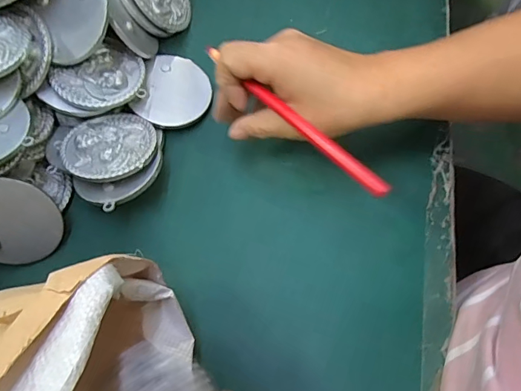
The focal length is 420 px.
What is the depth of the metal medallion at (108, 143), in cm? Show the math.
Opposite edges: (60, 159), (157, 136)
Real size ~ 8.0 cm
Apparent size = sqrt((157 - 60)**2 + (159 - 136)**2) = 100 px
Distance = focal length * real size / apparent size = 420 * 8.0 / 100 = 33.6 cm
